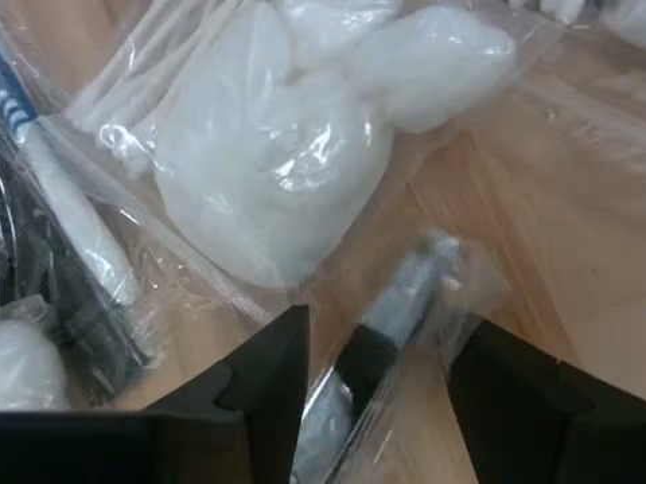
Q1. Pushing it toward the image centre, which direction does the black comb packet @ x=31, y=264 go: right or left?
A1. right

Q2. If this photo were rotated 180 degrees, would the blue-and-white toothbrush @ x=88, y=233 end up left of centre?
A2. no

